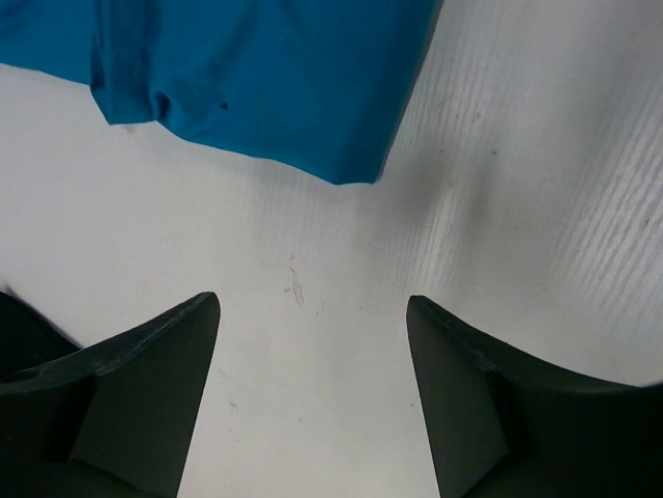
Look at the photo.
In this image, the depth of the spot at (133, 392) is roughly 8.6 centimetres.
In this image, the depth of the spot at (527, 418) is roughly 6.1 centimetres.
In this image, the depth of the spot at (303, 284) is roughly 26.7 centimetres.
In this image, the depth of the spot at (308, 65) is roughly 19.7 centimetres.
